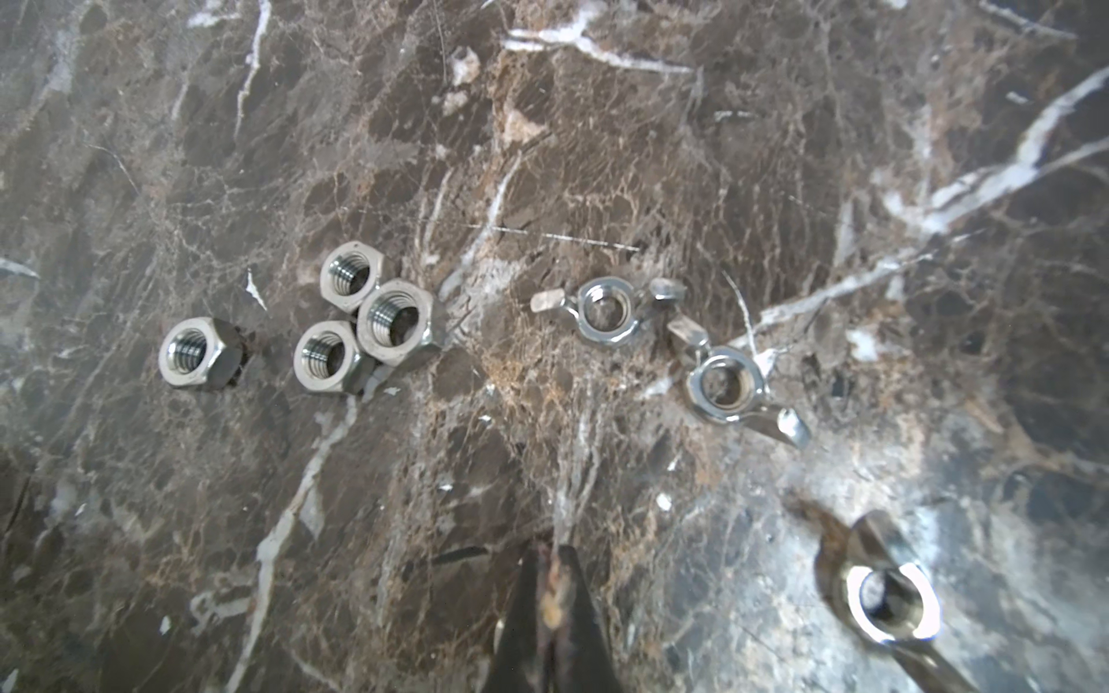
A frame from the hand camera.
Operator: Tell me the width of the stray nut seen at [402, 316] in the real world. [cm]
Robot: approx. 2.8 cm
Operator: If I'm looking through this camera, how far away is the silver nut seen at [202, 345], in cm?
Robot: approx. 13.4 cm
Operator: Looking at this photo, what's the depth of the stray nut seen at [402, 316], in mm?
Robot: approx. 130 mm
